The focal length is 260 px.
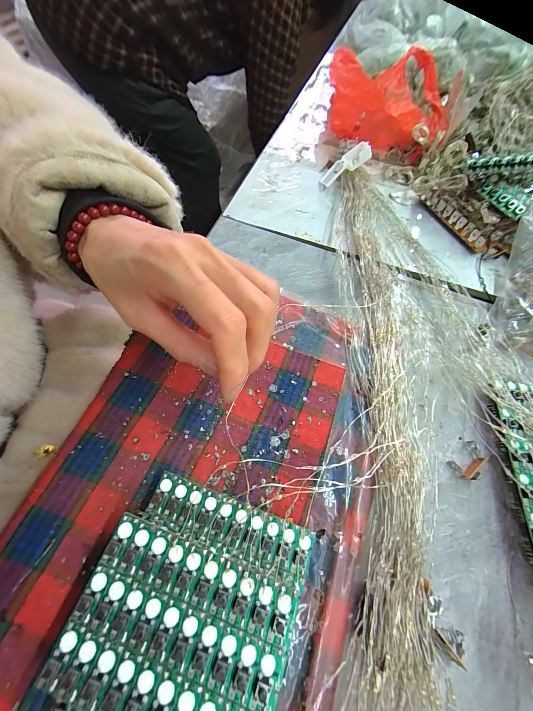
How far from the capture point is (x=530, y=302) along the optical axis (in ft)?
0.73

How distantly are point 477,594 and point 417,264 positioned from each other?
9.89 inches

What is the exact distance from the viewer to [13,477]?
228 mm

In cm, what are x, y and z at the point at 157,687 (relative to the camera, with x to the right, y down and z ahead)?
(-4.6, 14.0, 11.2)

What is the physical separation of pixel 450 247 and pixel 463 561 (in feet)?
0.87

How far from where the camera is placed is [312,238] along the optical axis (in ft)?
0.88

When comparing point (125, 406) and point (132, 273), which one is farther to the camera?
point (125, 406)

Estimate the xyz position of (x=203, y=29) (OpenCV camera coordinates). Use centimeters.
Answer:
(-14.0, -72.3, 58.8)

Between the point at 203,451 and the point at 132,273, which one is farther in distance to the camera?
the point at 203,451

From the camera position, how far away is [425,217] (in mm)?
284

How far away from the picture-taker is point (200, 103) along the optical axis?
1276mm

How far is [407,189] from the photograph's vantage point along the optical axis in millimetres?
305

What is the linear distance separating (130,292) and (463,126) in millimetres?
417

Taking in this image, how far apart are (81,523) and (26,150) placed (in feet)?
0.69

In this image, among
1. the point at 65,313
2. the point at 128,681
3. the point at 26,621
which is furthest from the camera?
the point at 65,313

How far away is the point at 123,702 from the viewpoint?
0.11m

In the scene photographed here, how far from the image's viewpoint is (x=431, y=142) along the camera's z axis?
0.31 metres

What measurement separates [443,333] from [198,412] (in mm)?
213

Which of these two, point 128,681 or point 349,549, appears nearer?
point 128,681

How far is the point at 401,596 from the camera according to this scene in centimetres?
14.2

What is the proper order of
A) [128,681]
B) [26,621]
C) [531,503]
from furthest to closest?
[531,503] → [26,621] → [128,681]

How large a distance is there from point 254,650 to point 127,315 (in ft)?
0.55

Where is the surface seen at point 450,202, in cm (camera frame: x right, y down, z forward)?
(18.7, -15.6, 27.0)
